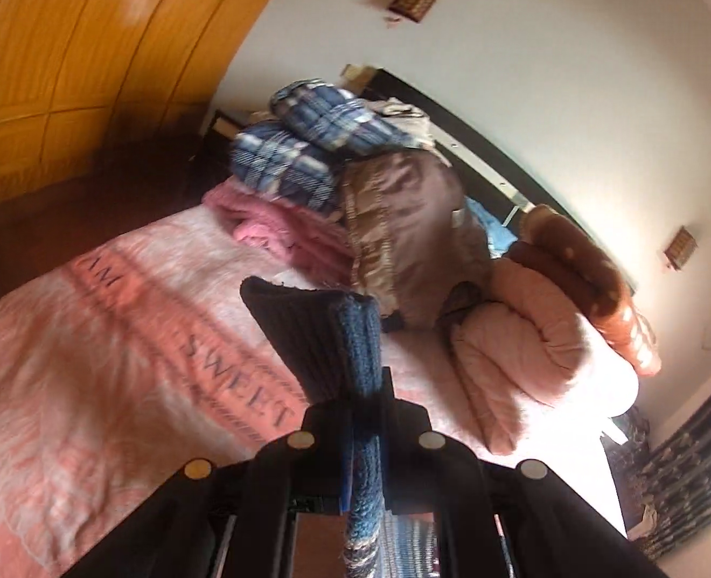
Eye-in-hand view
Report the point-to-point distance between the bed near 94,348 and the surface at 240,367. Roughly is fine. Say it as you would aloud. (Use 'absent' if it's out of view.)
two hundred twenty-two millimetres
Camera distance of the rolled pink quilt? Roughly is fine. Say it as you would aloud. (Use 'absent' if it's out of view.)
six hundred fifteen millimetres
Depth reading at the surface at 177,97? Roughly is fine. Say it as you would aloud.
one thousand four hundred two millimetres
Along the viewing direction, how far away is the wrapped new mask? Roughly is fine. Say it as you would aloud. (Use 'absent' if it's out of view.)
absent
